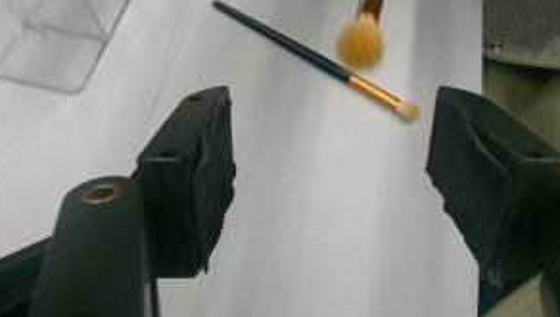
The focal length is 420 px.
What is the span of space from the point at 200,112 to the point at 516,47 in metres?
0.34

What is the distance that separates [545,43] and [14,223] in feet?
1.26

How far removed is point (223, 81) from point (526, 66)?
0.860ft

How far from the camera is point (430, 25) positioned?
0.945 feet

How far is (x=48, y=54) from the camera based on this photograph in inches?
10.17

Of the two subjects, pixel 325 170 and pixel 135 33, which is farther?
pixel 135 33

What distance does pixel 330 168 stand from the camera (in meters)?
0.25

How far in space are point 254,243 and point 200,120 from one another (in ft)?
0.49

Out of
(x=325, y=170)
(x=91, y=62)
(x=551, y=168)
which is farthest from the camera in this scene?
(x=91, y=62)

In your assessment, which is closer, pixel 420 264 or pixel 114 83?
pixel 420 264

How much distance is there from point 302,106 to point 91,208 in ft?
0.66

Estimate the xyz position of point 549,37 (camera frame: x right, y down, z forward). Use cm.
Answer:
(21.5, -9.6, 31.3)

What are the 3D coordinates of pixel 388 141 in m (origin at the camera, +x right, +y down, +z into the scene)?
(0.067, -0.011, 0.254)

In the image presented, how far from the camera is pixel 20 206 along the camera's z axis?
0.23 meters

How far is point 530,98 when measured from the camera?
328 mm

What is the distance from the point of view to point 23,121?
254 millimetres

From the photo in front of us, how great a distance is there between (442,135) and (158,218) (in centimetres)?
6.7

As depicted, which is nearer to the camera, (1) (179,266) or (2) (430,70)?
(1) (179,266)

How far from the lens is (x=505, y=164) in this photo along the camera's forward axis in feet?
0.25

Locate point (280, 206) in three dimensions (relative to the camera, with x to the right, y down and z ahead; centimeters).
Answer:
(0.1, 2.7, 23.8)

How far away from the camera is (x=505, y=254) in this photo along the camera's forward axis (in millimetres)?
79

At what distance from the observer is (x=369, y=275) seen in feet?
0.73

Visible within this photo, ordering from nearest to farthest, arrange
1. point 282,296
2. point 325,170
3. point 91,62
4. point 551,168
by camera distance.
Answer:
point 551,168 < point 282,296 < point 325,170 < point 91,62
